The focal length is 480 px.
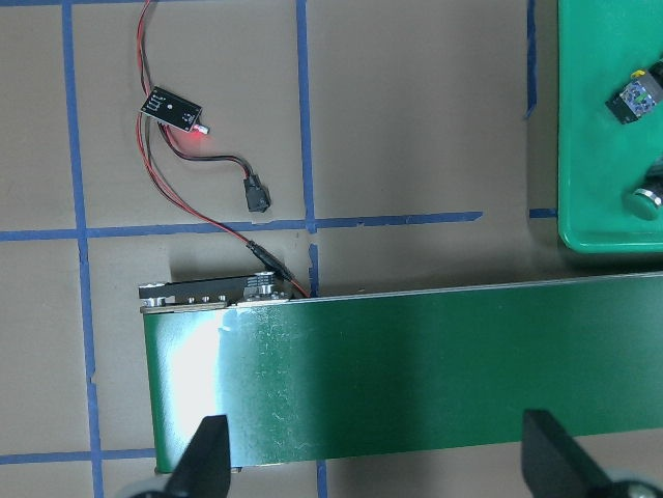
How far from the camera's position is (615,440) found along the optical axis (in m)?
0.54

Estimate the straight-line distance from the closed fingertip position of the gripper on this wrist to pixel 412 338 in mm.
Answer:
294

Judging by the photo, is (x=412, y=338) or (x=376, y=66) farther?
(x=376, y=66)

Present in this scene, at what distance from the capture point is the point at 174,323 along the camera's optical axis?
0.44 m

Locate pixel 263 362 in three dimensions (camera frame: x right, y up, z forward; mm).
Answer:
(-65, -103, 442)

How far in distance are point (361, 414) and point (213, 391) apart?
13.8 centimetres

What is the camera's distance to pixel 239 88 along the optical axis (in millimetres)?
502

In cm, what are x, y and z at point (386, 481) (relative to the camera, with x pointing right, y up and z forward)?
(5.8, -25.5, 53.0)

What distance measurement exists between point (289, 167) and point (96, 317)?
0.26m

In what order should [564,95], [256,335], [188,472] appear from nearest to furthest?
[188,472], [256,335], [564,95]

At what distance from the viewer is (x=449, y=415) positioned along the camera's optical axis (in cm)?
45.2

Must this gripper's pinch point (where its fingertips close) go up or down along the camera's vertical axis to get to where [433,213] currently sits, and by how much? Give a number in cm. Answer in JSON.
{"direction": "up", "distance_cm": 9.8}

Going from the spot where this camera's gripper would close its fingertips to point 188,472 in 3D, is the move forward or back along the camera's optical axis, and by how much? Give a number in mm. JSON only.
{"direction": "back", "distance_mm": 47}

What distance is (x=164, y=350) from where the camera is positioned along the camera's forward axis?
43.7 cm

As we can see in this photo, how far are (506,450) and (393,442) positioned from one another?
0.544 feet

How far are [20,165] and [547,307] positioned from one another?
0.55m

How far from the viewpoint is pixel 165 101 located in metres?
0.48

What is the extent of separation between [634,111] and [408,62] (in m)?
0.24

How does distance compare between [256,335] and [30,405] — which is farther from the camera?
[30,405]

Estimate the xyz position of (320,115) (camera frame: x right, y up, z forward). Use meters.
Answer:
(-0.014, 0.143, 0.507)

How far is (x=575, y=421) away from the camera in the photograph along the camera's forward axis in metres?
0.46

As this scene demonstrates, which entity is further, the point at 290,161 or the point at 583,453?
the point at 290,161

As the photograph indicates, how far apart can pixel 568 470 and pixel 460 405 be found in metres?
0.35

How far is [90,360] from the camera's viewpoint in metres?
0.51

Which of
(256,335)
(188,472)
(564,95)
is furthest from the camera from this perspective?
(564,95)

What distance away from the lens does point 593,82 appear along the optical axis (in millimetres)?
517

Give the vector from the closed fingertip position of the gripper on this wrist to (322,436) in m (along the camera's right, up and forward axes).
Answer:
(-0.023, -0.115, 0.287)
